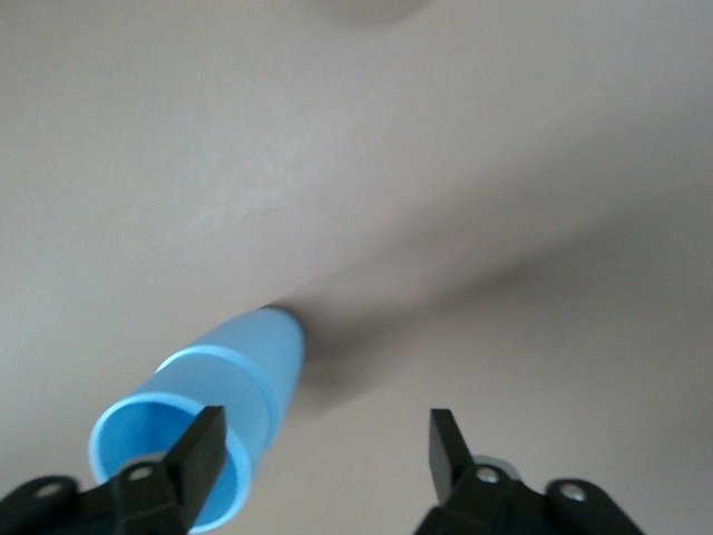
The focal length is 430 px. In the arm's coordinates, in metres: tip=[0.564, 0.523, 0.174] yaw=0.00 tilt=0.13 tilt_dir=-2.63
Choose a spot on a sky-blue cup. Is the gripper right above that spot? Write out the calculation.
Sky-blue cup: at (243, 367)
Going straight down, the gripper lands at: (368, 304)
Offset right in the image ~ -0.061 m
Offset up in the image ~ -0.007 m
Image right, in the arm's axes = (cos(yaw), sin(yaw)) = (cos(0.00), sin(0.00)) = (1.000, 0.000)
Image up, in the arm's axes = (-sin(yaw), cos(yaw)) = (0.000, 1.000)
Move = offset right * image right + offset up * image up = -0.061 * (1.000, 0.000) + (-0.007) * (0.000, 1.000) = (-0.061, -0.007) m
New position = tip + move = (0.564, 0.523) + (-0.061, -0.007) = (0.503, 0.516) m
Length of the move = sqrt((-0.061)**2 + (-0.007)**2) = 0.061 m
Lined up (within 0.02 m)? 0.061 >= 0.02, so no
